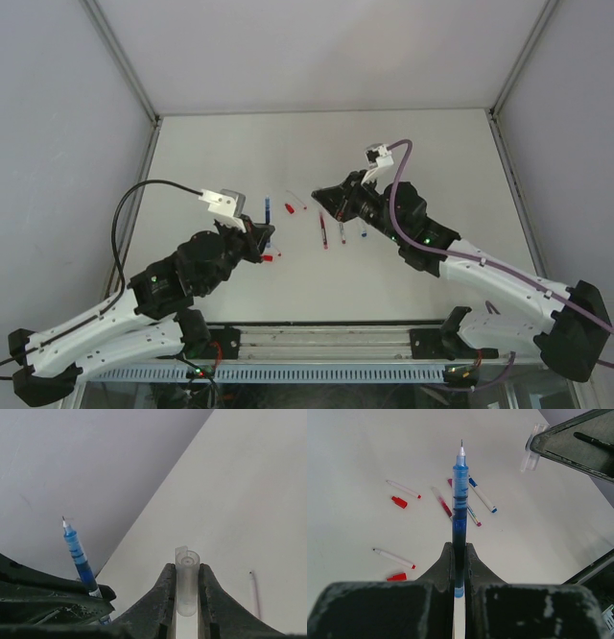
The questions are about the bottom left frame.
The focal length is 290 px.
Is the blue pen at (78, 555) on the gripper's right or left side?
left
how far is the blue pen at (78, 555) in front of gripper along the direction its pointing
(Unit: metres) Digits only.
0.039
